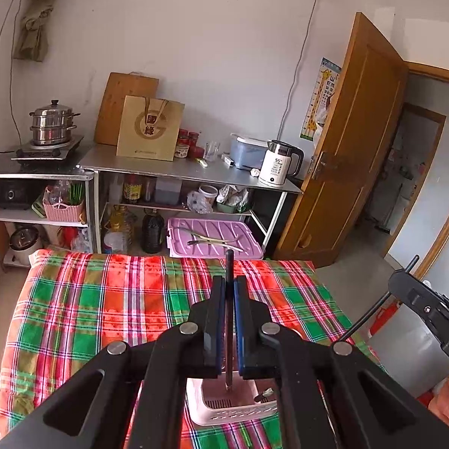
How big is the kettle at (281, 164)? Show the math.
True size ≈ 24.0 cm
Endpoints: (276, 186), (287, 143)
Size in the image = sqrt((287 - 276)^2 + (186 - 143)^2) = 44 px
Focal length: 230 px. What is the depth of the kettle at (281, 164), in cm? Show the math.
Depth = focal length * true size / size in the image = 230 * 24.0 / 44 = 125.5 cm
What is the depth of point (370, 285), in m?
1.962
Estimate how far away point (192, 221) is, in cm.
148.7
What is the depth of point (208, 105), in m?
1.332
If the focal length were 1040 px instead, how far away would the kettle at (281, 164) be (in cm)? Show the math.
Depth = focal length * true size / size in the image = 1040 * 24.0 / 44 = 567.3 cm
